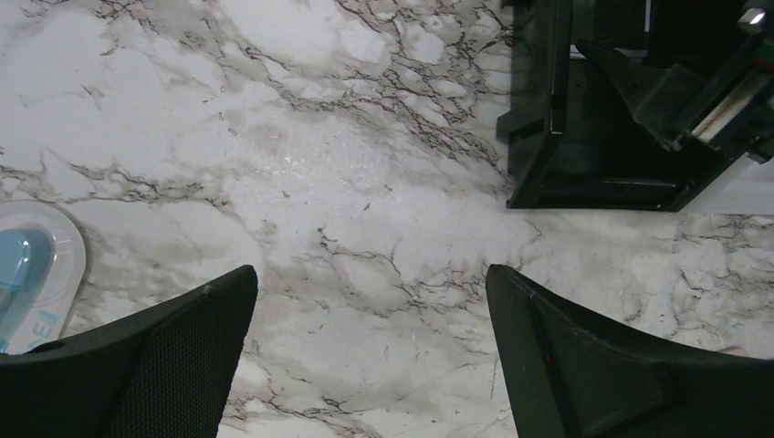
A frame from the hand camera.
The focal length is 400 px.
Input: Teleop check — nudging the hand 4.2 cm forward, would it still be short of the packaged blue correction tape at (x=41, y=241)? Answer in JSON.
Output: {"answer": true}
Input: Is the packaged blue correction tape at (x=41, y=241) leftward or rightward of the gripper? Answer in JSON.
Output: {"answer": "left"}
